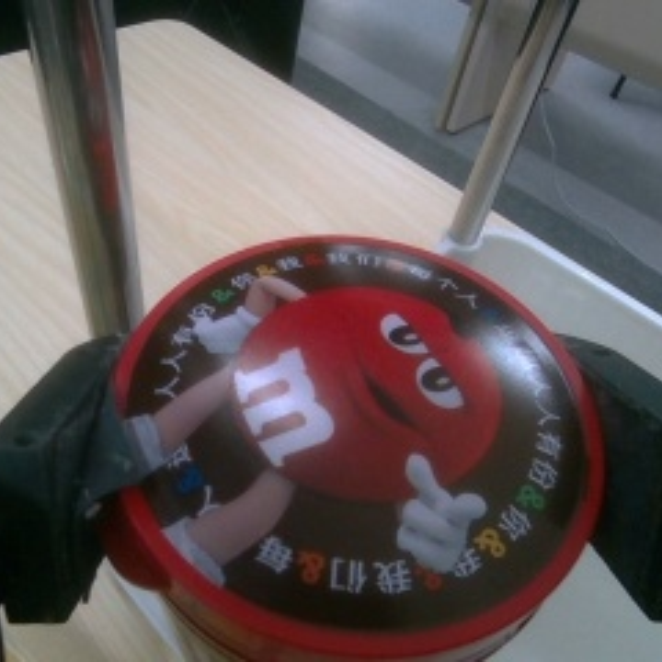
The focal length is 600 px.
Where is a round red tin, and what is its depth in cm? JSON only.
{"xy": [359, 442], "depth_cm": 7.5}
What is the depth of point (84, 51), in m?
0.083
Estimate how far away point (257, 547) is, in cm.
6.7
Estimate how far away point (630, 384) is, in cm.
8.0
